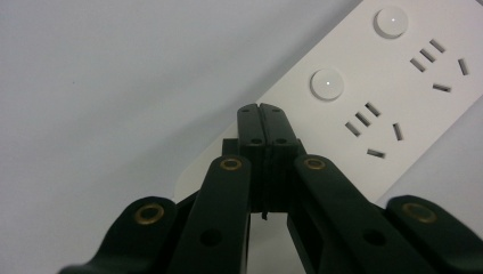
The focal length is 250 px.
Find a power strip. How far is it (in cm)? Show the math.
Location: (384, 83)
Endpoints: (341, 24), (445, 129)
Size in the image = sqrt((445 - 341)^2 + (129 - 24)^2) = 148 px
True size: about 6.6 cm
Depth = focal length * true size / size in the image = 250 * 6.6 / 148 = 11.1 cm
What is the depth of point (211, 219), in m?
0.06
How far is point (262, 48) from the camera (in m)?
0.15
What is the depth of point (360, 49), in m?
0.12
